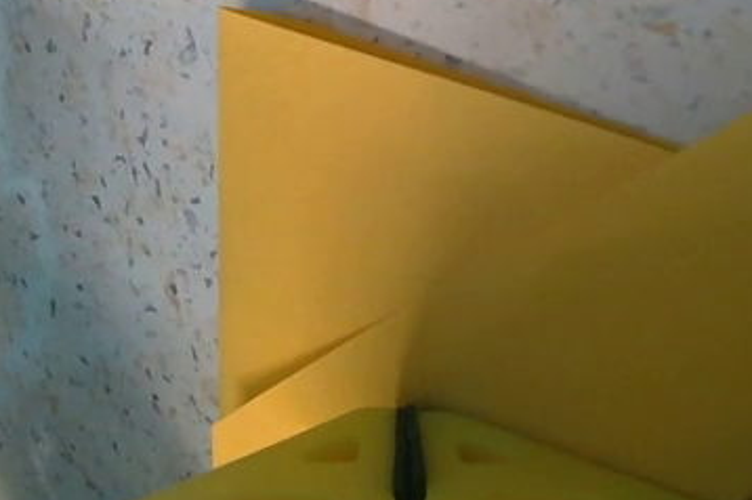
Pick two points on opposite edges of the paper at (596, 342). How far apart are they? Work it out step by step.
Physical span ≈ 2.6 cm
Endpoints: (542, 205), (651, 481)
Span in the image = √((651 − 542)² + (481 − 205)²) = 297 px
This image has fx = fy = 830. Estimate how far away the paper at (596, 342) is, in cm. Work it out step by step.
Distance from the camera = focal length × physical span ÷ span in the image = 830 × 2.6 ÷ 297 = 7.3 cm
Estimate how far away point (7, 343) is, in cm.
18.1
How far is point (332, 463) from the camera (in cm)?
7.6
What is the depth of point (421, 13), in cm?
8.1
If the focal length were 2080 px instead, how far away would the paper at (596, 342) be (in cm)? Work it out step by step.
Distance from the camera = focal length × physical span ÷ span in the image = 2080 × 2.6 ÷ 297 = 18.2 cm
